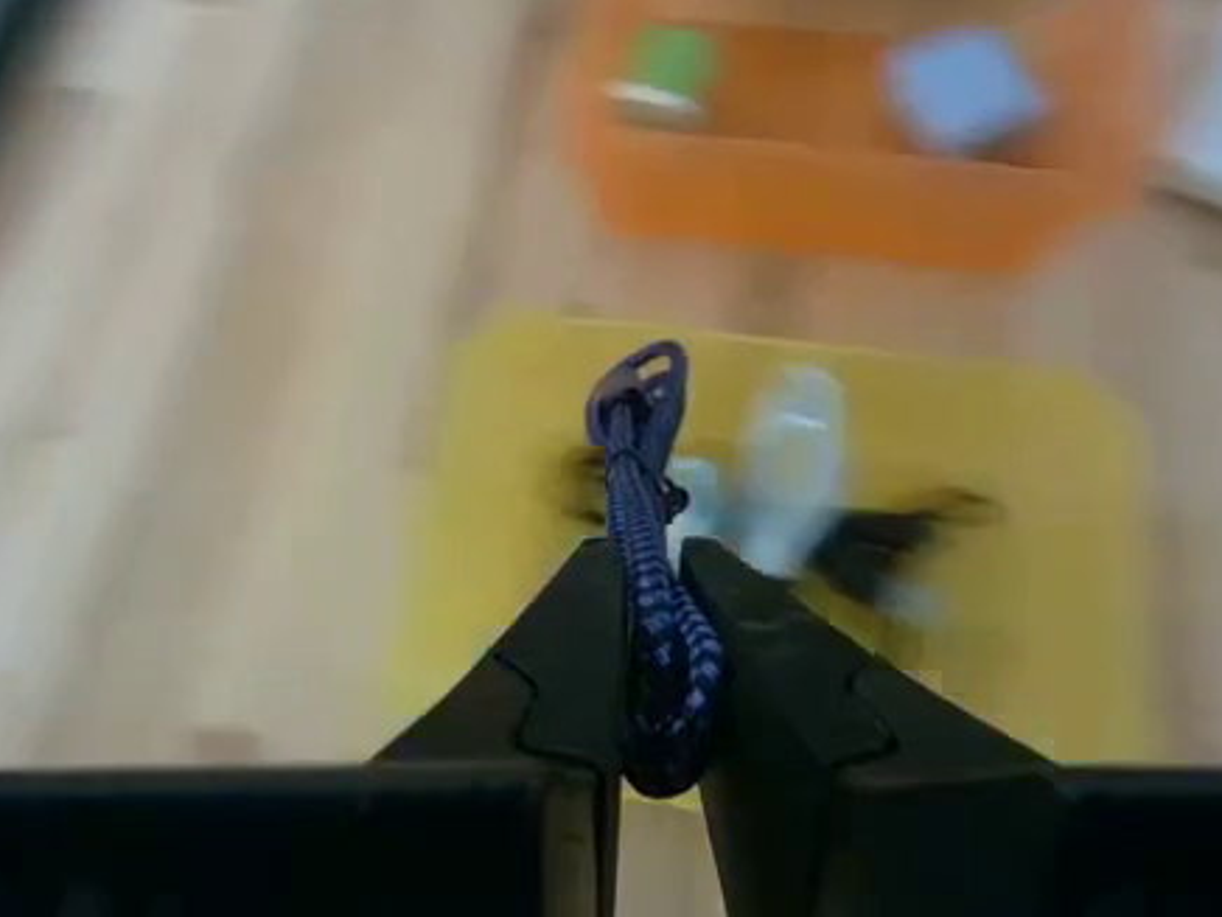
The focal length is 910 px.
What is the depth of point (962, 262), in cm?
32.7
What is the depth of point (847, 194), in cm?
30.2
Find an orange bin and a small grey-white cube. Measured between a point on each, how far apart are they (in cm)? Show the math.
Orange bin: pixel (800, 175), depth ≈ 29.7 cm
Small grey-white cube: pixel (968, 99), depth ≈ 33.1 cm
Gap across the image ≈ 8.0 cm
Depth gap = 33.1 - 29.7 = 3.4 cm
Straight-line distance = √(gap across the image² + depth gap²) = √(8.0² + 3.4²) = 8.7 cm
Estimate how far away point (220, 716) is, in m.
0.300
